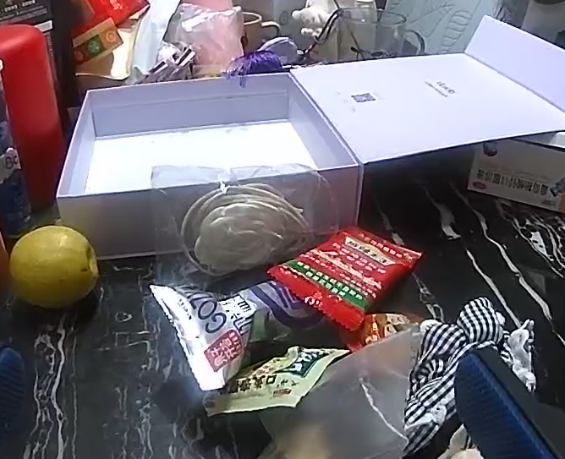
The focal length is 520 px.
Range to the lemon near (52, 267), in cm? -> around 30.1 cm
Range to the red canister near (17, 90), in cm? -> around 36.5 cm
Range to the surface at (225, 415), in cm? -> around 25.1 cm
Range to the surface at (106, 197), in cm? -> around 34.6 cm
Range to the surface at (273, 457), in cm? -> around 22.6 cm
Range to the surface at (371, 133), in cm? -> around 41.1 cm
